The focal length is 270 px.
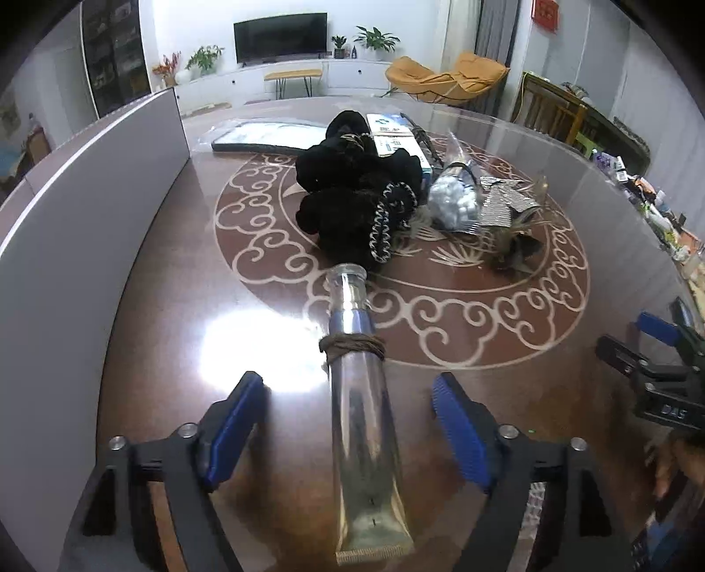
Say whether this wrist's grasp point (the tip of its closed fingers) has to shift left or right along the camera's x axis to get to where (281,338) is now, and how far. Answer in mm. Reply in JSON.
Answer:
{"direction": "left", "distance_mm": 33}

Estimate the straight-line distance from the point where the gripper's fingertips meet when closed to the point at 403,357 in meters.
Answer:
0.030

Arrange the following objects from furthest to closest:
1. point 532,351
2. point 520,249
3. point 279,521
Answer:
point 520,249
point 532,351
point 279,521

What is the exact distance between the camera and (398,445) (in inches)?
4.26

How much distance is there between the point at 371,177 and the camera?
156mm

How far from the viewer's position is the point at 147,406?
10.9 cm

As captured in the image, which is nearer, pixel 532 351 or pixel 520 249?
pixel 532 351

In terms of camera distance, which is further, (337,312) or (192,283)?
(192,283)

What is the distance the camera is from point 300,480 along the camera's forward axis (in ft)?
0.323

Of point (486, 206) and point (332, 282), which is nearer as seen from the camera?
point (332, 282)

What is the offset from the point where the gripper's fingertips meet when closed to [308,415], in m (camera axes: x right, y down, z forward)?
(-0.017, 0.015, -0.016)

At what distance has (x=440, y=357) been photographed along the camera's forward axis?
0.132 metres

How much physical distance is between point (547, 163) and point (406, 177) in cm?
37.4

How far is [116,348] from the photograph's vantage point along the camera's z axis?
12.4cm

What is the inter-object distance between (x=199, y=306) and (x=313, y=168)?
0.119 metres

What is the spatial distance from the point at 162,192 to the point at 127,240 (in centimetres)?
7.9

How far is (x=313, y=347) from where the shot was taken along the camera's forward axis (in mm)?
134

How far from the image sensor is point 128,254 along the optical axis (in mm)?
152

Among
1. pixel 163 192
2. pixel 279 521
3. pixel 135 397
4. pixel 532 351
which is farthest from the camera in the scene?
pixel 163 192

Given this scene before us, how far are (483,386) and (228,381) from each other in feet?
0.423

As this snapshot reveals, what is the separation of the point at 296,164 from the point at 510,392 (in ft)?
0.654

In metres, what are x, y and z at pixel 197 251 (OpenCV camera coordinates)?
(-0.105, -0.038, 0.169)

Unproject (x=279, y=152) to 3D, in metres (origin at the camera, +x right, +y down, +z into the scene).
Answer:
(-0.069, -0.159, 0.246)

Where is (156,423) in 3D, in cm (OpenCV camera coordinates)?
(-9.7, 6.1, 10.5)

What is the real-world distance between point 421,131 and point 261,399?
28.6cm

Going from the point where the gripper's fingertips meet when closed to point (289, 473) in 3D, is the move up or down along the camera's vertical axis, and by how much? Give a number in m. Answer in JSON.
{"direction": "down", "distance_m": 0.038}

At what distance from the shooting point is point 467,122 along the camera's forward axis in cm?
37.0
